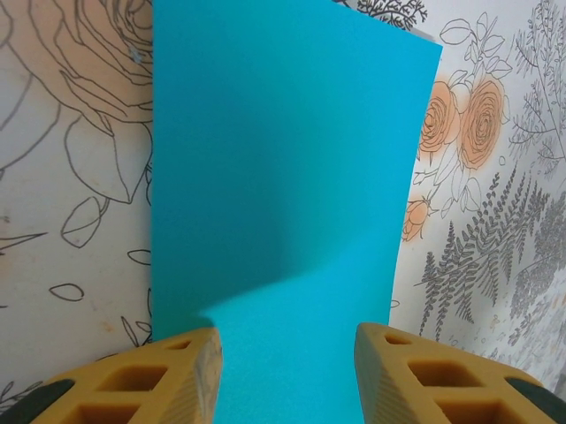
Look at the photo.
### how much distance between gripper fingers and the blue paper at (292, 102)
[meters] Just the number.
0.063

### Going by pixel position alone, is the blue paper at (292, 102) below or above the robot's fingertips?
above

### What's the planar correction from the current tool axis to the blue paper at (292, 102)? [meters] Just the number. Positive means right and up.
[0.001, 0.059]

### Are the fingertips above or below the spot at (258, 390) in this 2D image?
above

